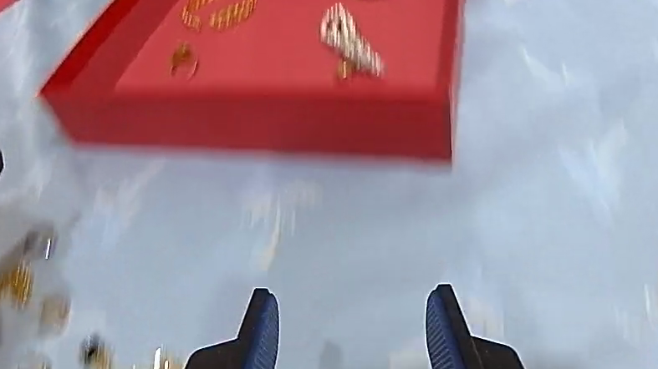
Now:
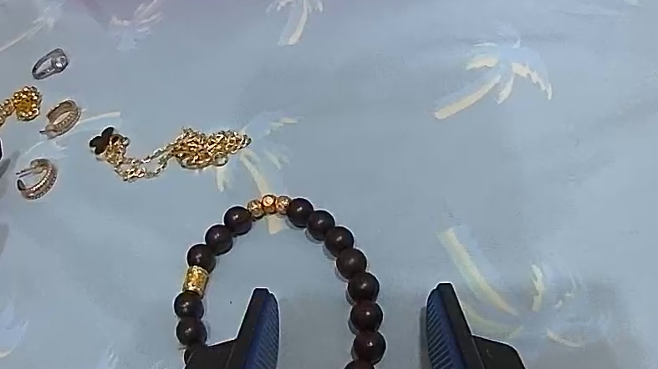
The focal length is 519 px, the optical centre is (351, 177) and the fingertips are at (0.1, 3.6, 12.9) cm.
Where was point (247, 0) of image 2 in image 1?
[223, 204]
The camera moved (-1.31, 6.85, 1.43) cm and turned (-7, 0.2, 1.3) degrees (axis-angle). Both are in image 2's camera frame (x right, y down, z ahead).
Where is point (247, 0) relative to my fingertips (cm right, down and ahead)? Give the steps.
In image 1: (223, 204)
Lens distortion: too large to triangulate
Depth by eye ≈ 23.7 cm
Right of the camera ≈ -5.0 cm
Down from the camera ≈ -8.6 cm
From the fingertips = (right, down, depth) - fingertips = (-5.0, -8.6, 23.7) - (0.1, 3.6, 12.9) = (-5.1, -12.2, 10.8) cm
Would closing now pinch that exact spot? no
